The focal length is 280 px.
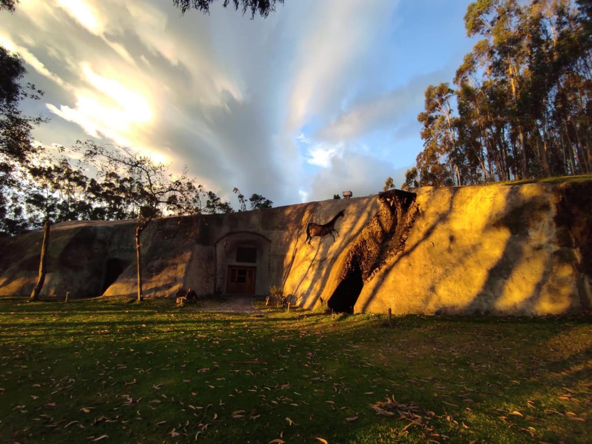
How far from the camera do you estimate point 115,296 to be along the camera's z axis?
18.1 meters

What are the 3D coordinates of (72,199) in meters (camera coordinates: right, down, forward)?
(-33.12, -3.32, 42.12)

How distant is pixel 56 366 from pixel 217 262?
16.3 m

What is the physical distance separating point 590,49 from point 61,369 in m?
35.0

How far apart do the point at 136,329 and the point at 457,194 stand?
13870 mm

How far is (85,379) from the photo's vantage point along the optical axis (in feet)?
16.9

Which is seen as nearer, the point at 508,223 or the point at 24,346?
the point at 24,346

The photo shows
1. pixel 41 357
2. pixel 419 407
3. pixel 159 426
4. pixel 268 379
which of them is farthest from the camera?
pixel 41 357

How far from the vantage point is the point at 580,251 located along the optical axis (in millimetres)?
9578

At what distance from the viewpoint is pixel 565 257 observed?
968cm

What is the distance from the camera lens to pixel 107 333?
8.84 metres

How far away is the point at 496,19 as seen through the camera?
1070 inches

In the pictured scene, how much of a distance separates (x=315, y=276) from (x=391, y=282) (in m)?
5.41

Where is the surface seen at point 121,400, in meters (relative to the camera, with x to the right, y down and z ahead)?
(-2.67, 2.74, 4.36)

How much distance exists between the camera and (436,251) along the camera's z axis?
11.8 meters

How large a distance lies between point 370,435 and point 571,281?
9.99 meters

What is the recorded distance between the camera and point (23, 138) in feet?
48.0

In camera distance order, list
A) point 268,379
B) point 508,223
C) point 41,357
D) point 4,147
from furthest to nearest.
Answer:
point 4,147
point 508,223
point 41,357
point 268,379

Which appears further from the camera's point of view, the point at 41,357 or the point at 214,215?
the point at 214,215

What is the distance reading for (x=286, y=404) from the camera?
4.33 m

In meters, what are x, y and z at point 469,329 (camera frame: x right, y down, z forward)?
(5.48, 3.40, 8.96)

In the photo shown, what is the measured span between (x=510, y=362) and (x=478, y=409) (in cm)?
312

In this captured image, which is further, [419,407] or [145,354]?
[145,354]
